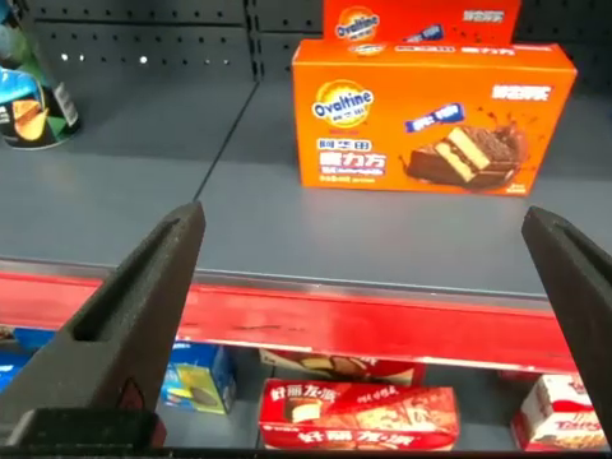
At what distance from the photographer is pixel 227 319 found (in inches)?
10.66

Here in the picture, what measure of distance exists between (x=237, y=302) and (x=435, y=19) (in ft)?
0.926

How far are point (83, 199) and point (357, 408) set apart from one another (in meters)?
0.372

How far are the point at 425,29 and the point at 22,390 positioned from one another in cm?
37.6

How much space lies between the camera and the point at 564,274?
0.097 m

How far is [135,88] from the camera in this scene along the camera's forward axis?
1.447ft

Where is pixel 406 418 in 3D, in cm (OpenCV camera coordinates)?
(11.8, 22.3, 48.4)

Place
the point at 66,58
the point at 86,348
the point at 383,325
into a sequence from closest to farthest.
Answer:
1. the point at 86,348
2. the point at 383,325
3. the point at 66,58

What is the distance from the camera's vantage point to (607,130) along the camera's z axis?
0.361 meters

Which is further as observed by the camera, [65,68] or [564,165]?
[65,68]

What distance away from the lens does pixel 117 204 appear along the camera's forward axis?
30.9 cm

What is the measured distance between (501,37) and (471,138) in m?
0.144

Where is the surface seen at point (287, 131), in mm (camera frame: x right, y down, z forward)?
(-16, -85, 367)

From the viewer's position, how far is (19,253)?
0.945 ft

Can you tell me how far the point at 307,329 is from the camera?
263mm

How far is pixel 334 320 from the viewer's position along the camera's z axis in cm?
25.7

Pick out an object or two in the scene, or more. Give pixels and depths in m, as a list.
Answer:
- orange boxes [427,115]: 0.261 m
